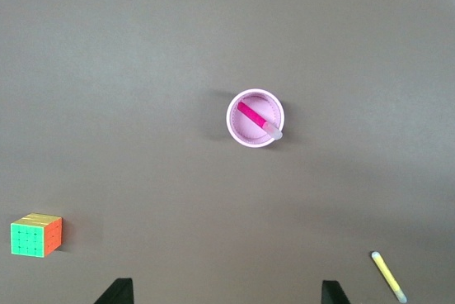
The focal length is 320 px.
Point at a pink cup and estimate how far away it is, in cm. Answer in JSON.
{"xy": [241, 125], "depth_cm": 59.1}
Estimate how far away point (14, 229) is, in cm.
57.7
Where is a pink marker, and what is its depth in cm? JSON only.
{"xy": [246, 109], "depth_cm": 55.3}
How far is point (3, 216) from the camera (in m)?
0.63
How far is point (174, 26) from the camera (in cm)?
56.2
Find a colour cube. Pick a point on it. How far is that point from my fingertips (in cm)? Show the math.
Where the fingertips would meet: at (227, 299), depth ≈ 16.4 cm
Colour cube: at (36, 233), depth ≈ 57.9 cm
Forward = object depth - fingertip depth = 57.9 - 16.4 = 41.5 cm
Right of the fingertips ≈ -37.5 cm
Down from the fingertips ≈ 3.8 cm
Distance = sqrt(forward^2 + right^2 + down^2) = sqrt(41.5^2 + (-37.5)^2 + 3.8^2) = 56.1 cm
